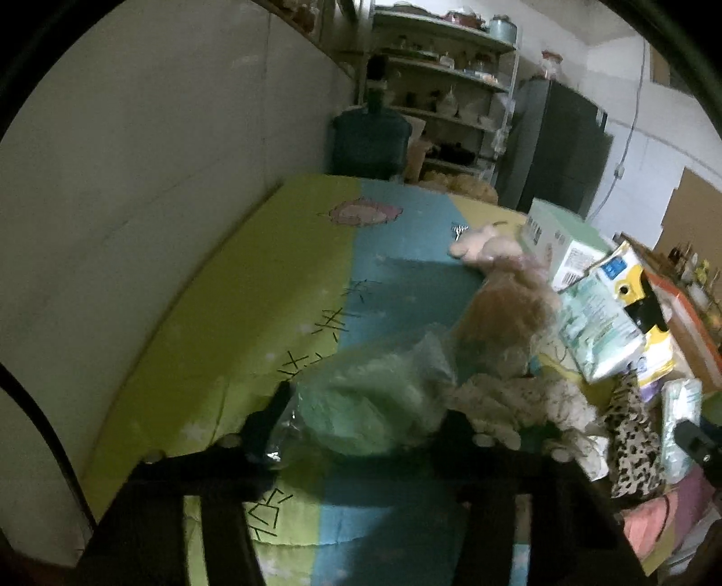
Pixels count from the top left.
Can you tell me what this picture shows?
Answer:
A dark gripper reaches over a yellow and blue covered surface cluttered with plastic bags, packets and a box, with shelves and a dark fridge in the background.
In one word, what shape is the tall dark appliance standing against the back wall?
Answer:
Rectangular
please estimate depth for the spot at pixel (409, 493)
A rough figure will do. Answer in a sentence.
Answer:
From the lens, the spot at pixel (409, 493) is about 0.10 m away.
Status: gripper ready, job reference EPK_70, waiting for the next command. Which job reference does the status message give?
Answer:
The job reference is EPK_70.
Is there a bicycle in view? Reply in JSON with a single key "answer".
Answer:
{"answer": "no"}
How far is the green box at (560, 244) to the dark fridge at (555, 149)? A rough figure will do. Answer in a sentence.
Answer:
The distance of the green box at (560, 244) from the dark fridge at (555, 149) is about 1.91 m.
